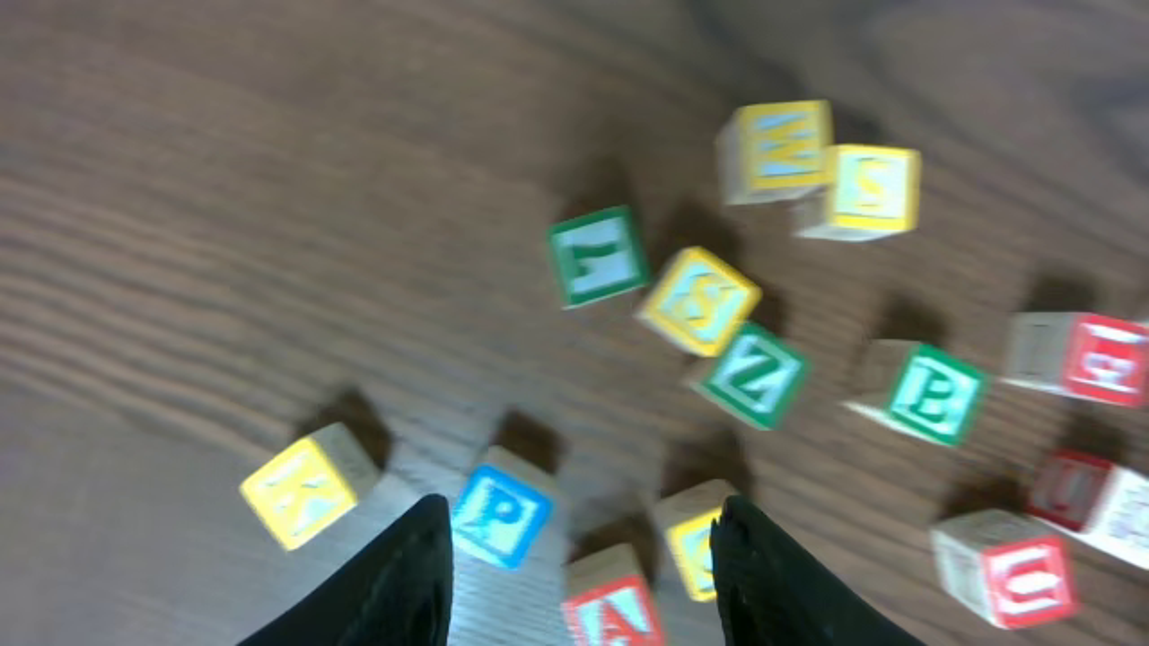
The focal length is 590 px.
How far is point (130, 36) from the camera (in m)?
0.232
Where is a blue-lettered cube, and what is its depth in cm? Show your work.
Location: (505, 505)
Opposite edges: (476, 557), (528, 463)
Size in the image = √((528 - 476)² + (557 - 463)²) = 107 px
Physical size ≈ 3.8 cm
Distance = focal length · physical size / size in the image = 590 · 3.8 / 107 = 21.0 cm
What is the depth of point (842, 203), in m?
0.210
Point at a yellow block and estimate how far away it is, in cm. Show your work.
Location: (783, 128)
Opposite edges: (741, 148), (831, 142)
Size in the image = √((831 - 741)² + (148 - 142)²) = 90 px
Physical size ≈ 3.3 cm
Distance = focal length · physical size / size in the image = 590 · 3.3 / 90 = 21.6 cm
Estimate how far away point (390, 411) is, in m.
0.235
